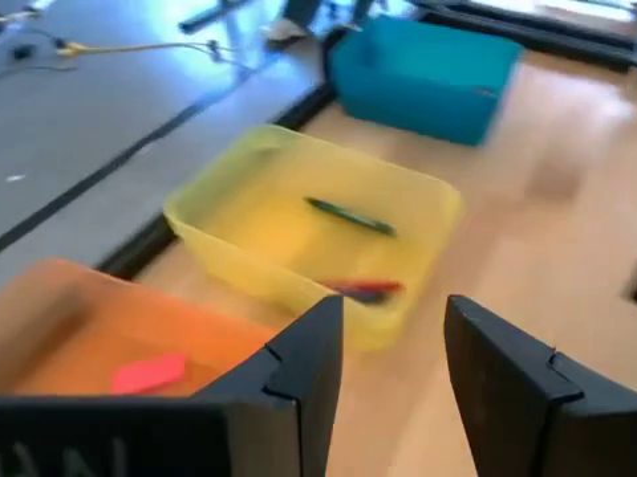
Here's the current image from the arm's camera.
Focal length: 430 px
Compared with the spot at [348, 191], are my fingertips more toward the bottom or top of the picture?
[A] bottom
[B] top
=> A
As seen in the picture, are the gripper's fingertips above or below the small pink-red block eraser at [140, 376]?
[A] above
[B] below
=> A
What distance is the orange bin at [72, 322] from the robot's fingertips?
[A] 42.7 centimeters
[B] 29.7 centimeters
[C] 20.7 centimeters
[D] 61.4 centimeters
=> B
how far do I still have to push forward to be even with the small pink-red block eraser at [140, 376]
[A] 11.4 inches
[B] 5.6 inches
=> B
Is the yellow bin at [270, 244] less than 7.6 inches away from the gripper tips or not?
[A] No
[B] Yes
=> A
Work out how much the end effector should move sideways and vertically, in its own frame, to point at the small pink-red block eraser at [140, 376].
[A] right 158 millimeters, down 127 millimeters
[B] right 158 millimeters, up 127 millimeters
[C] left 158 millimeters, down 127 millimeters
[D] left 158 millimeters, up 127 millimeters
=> C
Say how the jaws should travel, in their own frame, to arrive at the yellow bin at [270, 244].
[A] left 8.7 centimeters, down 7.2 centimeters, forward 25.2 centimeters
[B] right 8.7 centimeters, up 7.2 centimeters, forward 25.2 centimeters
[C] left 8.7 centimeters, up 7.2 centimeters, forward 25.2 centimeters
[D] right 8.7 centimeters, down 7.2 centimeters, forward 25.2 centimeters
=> A
